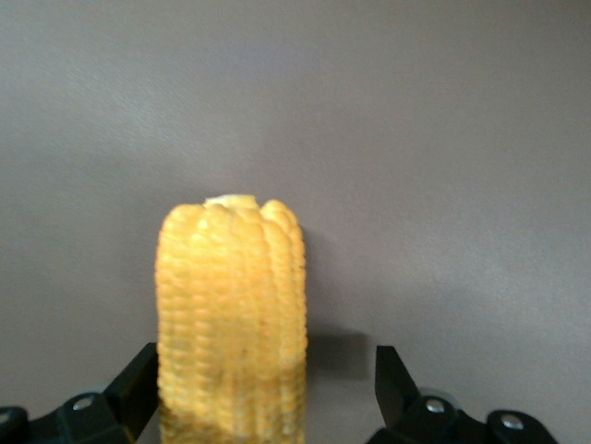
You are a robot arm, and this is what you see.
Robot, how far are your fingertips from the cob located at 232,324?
approximately 2.5 inches
